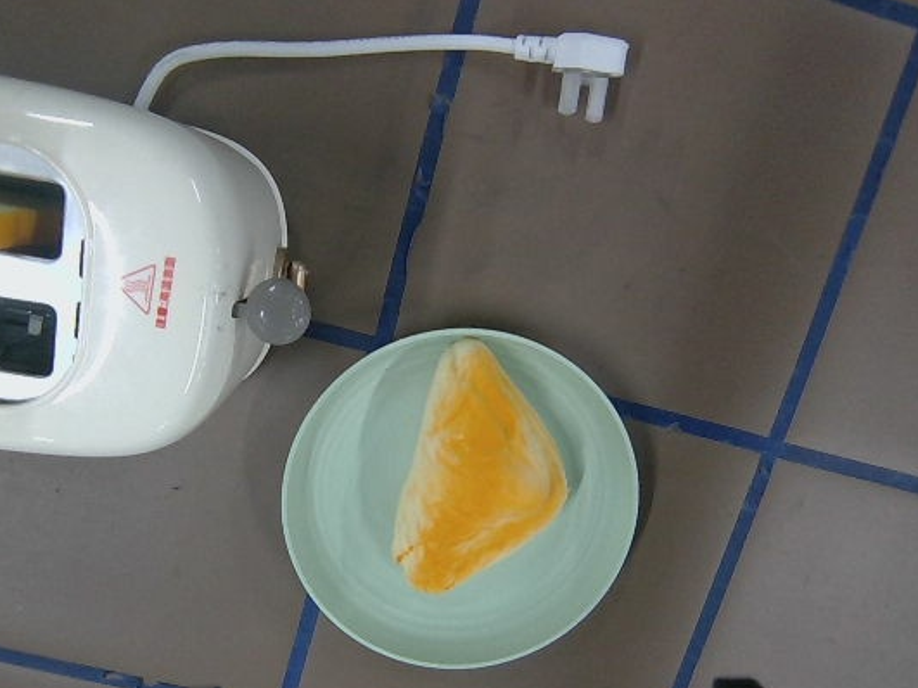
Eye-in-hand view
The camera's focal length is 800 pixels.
Estimate the small round silver knob's real width, not how big it looks in the image. Answer in a sentence.
A gripper closing on the small round silver knob needs an opening of about 0.024 m.
What's the camera's distance to the small round silver knob? Answer in a sentence.
Seen from the camera, the small round silver knob lies at a depth of 0.294 m.
